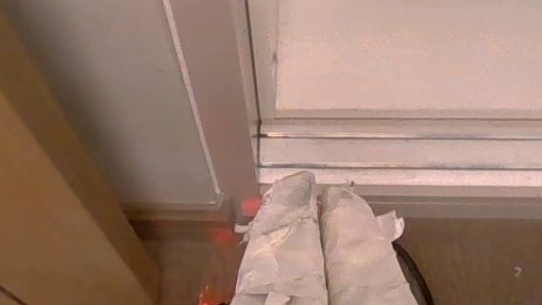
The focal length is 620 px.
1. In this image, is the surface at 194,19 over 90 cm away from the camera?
no
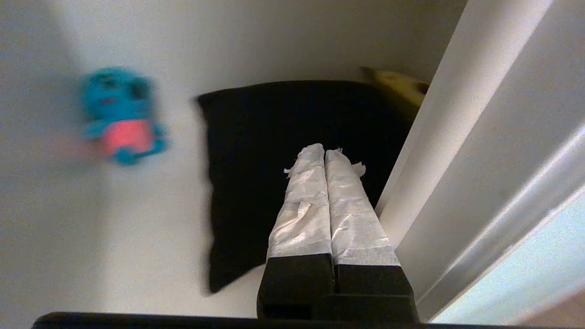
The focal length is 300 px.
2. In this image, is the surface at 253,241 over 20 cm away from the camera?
yes
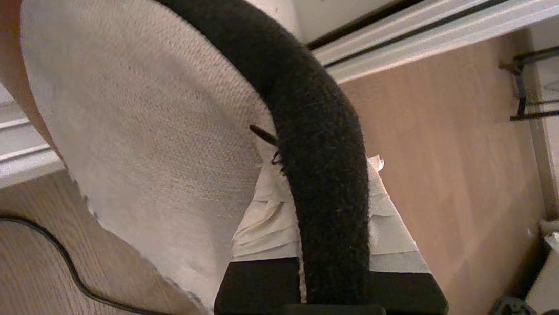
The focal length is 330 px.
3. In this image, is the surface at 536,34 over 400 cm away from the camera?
no
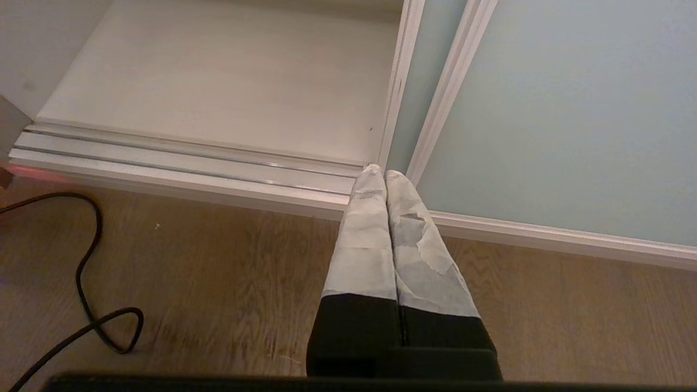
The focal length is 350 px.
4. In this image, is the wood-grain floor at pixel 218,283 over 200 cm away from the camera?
no
